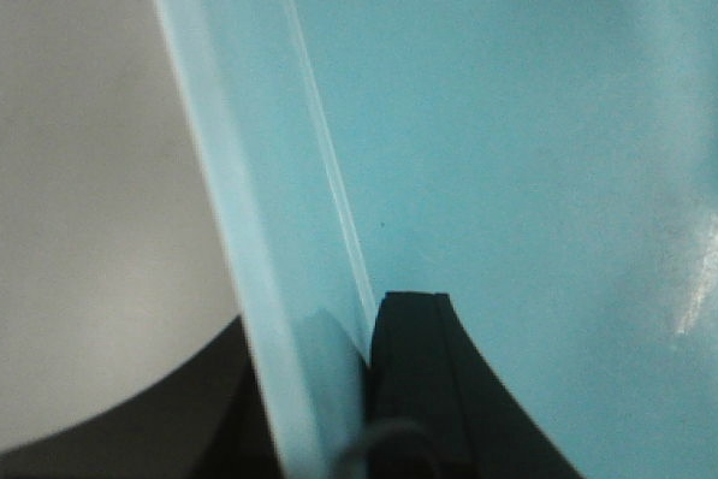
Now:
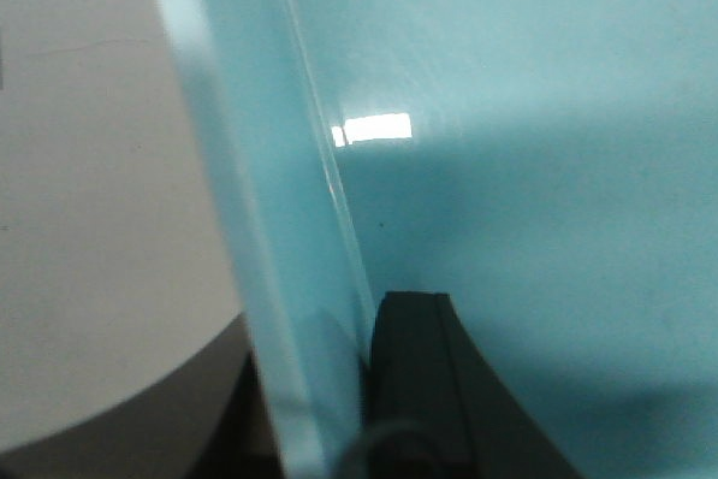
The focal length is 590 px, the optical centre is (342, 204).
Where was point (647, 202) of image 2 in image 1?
[650, 202]
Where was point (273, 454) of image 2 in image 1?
[272, 454]
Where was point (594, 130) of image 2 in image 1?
[596, 129]
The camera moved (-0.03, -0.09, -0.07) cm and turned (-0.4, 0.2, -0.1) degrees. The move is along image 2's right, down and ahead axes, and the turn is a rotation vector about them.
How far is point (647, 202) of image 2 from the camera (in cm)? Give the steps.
Match in image 1: (650, 202)
Lens distortion: small
Without the rotation = (650, 202) rotated by (0.4, -0.2, 0.1) degrees = (647, 198)
Disparity in y = 198 - 202 = -4 px, too small to triangulate
Depth: about 14.2 cm
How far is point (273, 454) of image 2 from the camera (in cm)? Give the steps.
Match in image 1: (272, 454)
Lens distortion: small
Without the rotation = (272, 454) rotated by (0.4, -0.2, 0.1) degrees = (270, 449)
Disparity in y = 449 - 454 = -5 px, too small to triangulate
Depth: about 7.5 cm
